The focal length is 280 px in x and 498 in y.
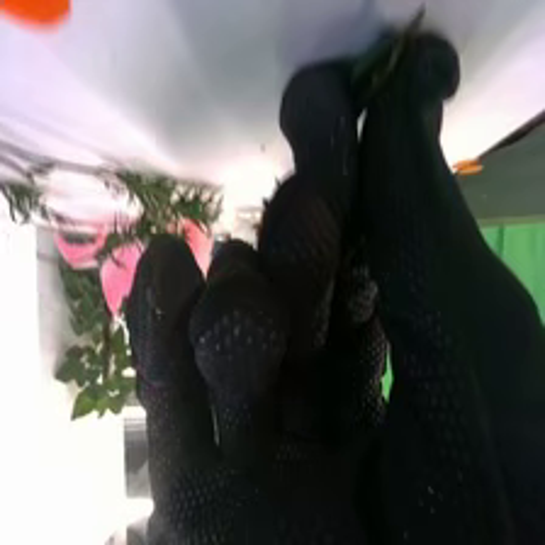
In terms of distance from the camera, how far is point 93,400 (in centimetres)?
271.0

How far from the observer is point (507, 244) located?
120.1cm

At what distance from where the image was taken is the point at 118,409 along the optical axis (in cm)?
280.0

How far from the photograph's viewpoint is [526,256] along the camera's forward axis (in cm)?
119.6

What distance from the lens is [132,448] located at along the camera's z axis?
372.1cm

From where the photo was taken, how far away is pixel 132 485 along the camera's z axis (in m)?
3.71

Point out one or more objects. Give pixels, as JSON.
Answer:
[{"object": "thin green stem", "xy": [392, 54]}]

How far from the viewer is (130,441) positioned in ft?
12.21

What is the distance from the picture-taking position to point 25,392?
7.498 ft
